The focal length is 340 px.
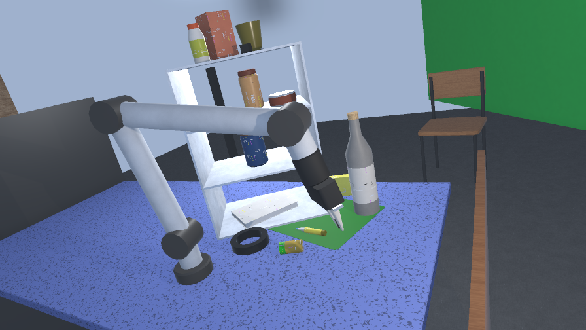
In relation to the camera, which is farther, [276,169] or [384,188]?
[384,188]

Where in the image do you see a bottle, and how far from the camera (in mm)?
[361,170], 963 mm

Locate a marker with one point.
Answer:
(313,231)

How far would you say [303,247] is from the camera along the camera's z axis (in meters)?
0.90

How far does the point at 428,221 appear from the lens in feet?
3.00

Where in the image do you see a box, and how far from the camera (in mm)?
[218,34], 949 mm

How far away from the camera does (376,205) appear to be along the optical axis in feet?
3.30

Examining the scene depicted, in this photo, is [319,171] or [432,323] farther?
[432,323]

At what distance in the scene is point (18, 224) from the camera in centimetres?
149.9

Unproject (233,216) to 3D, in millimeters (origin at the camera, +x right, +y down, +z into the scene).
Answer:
(-203, 176, 1177)

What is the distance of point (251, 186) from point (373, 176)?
2.015 ft

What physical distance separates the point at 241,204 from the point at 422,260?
2.269 ft

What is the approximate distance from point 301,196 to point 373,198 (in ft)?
1.01

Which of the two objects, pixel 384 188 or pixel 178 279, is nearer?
pixel 178 279

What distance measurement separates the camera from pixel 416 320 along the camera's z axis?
24.39 inches

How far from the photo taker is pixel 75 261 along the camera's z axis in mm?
1118

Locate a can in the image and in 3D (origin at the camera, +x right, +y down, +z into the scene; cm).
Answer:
(282, 98), at (-3.2, -19.8, 102.4)

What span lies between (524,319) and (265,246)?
1260mm

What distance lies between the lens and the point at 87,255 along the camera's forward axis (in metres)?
1.14

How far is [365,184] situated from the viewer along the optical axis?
0.98 metres

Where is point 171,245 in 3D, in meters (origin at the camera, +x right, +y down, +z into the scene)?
(-0.297, 0.195, 0.838)
